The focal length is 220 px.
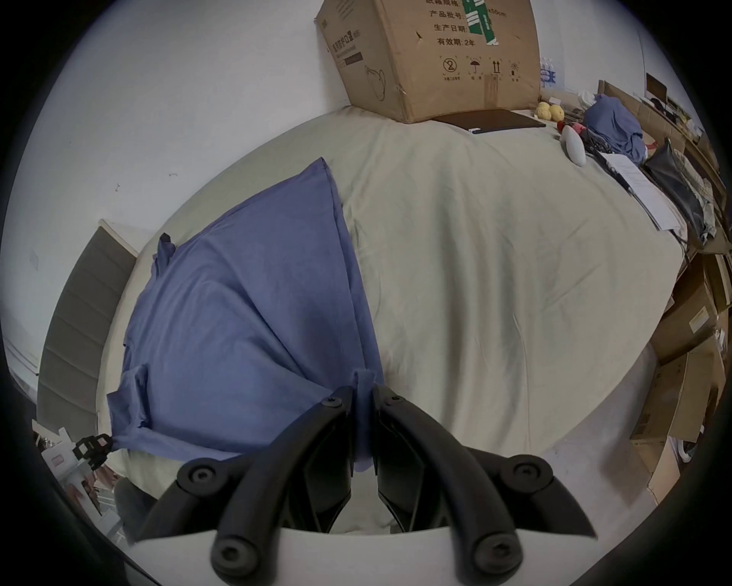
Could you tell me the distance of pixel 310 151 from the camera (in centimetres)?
46.5

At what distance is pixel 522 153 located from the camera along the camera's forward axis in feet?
0.856

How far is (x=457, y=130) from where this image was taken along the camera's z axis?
0.344 meters

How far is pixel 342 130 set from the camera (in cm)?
50.8

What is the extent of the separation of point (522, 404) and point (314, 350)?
7.03 inches

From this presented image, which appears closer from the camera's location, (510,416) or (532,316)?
(510,416)

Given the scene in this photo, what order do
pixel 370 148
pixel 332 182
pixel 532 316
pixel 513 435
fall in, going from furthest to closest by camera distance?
pixel 370 148 → pixel 332 182 → pixel 532 316 → pixel 513 435

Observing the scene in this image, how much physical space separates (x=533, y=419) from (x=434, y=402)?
0.081 m

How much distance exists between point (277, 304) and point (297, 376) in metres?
0.083

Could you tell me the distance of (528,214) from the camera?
19.7 cm

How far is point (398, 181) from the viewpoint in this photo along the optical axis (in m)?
0.283

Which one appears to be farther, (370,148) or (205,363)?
(370,148)

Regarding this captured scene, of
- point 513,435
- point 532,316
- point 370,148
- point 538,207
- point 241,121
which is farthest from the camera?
point 241,121

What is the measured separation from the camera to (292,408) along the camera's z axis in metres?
0.167

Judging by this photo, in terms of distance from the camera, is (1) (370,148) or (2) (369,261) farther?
(1) (370,148)

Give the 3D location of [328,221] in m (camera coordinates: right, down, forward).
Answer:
(-0.049, -0.096, 0.275)

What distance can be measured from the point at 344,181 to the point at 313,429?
345 millimetres

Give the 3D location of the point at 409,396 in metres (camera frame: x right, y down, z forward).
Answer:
(0.034, 0.080, 0.154)

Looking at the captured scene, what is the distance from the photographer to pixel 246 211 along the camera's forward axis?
370 mm

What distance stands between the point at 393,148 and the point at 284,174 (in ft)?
0.813

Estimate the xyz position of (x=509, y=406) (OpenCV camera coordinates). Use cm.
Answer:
(10.6, 8.4, 12.3)

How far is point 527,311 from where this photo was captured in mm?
152

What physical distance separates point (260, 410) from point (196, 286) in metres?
0.250
